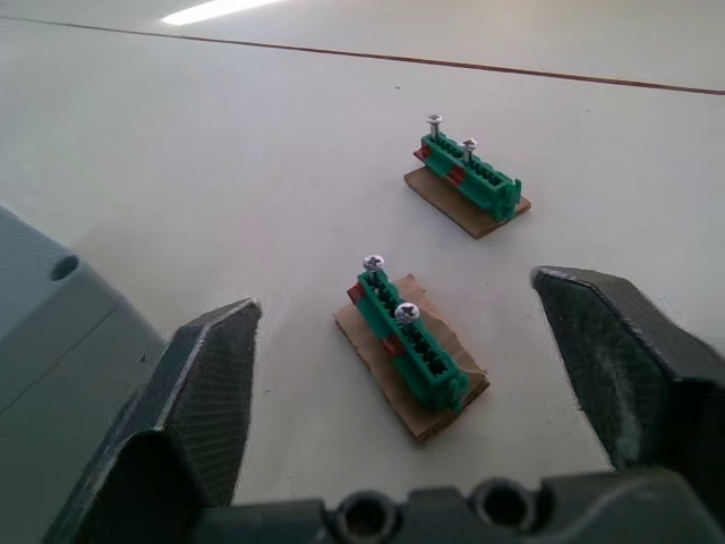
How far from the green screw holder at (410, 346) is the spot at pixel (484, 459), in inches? It's about 1.3 inches.
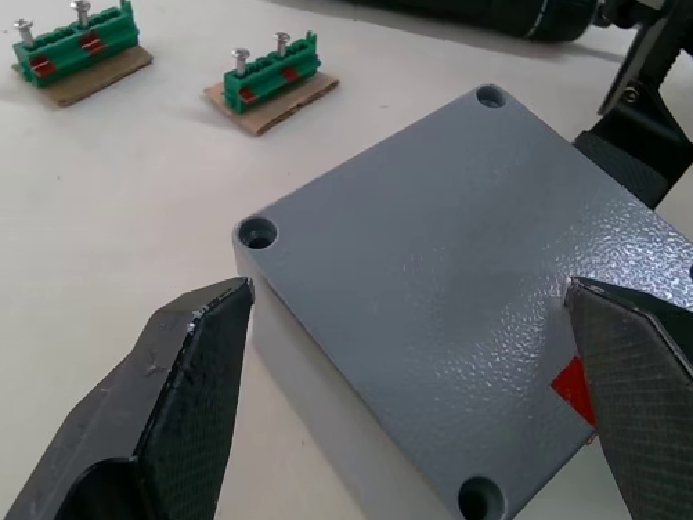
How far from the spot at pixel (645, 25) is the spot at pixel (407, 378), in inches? It's about 5.0 inches.
